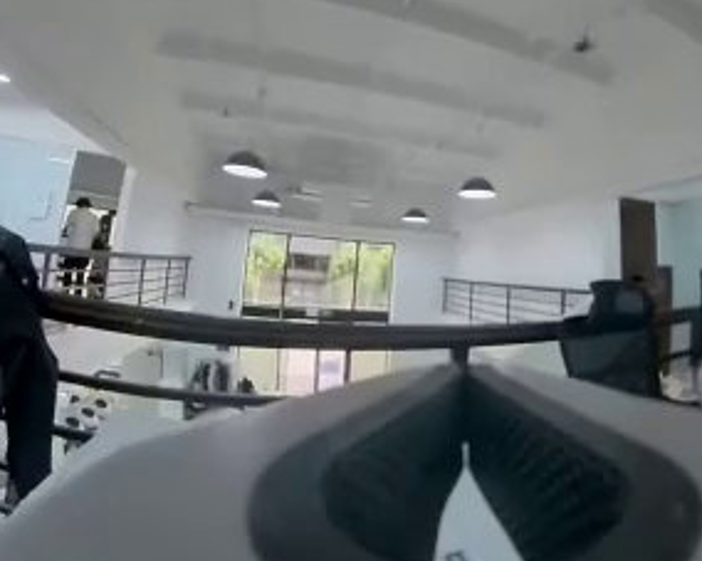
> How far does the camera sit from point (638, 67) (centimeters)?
roughly 284.7 centimeters
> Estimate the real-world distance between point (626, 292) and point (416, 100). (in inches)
roughly 153.3 inches
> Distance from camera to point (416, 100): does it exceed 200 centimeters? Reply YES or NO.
YES
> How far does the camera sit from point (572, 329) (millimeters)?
roughly 1095 millimeters
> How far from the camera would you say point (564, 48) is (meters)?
roughly 2.933 meters
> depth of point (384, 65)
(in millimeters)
roughly 3803 millimeters
